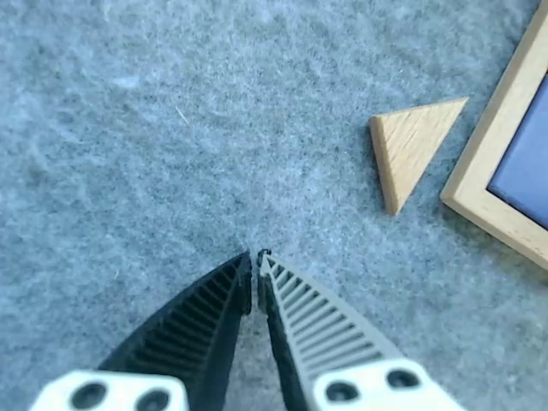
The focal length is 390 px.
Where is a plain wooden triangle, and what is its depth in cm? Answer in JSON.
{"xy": [411, 145], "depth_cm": 12.8}
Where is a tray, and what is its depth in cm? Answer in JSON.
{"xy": [496, 183], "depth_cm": 13.3}
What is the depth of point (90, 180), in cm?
12.1
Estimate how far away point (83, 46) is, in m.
0.121
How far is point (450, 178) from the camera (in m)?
0.138
